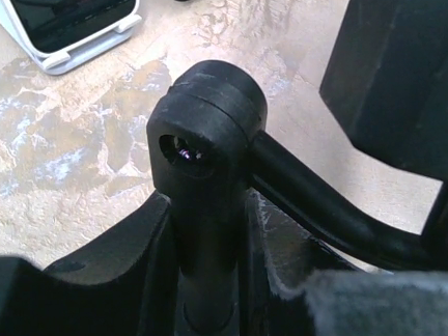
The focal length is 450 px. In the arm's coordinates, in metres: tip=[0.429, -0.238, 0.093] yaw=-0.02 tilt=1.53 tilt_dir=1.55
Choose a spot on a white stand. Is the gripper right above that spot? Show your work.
White stand: pixel (57, 62)
Going straight down, the gripper lands at: (222, 267)
Gap right in the picture ≈ -0.099 m
Gap up in the picture ≈ 0.109 m
Picture right, in the arm's axes = (cos(yaw), sin(yaw)) = (cos(-0.02), sin(-0.02)) = (1.000, -0.020)
Picture up, in the arm's axes = (-sin(yaw), cos(yaw)) = (0.020, 1.000)
Move = gap right × picture right + gap up × picture up = -0.099 × (1.000, -0.020) + 0.109 × (0.020, 1.000) = (-0.097, 0.111) m
Target = tip + move = (0.429, -0.238) + (-0.097, 0.111) = (0.332, -0.127) m
Distance to move = √((-0.097)² + 0.111²) = 0.147 m
Lined up (within 0.02 m)? 0.147 ≥ 0.02, so no
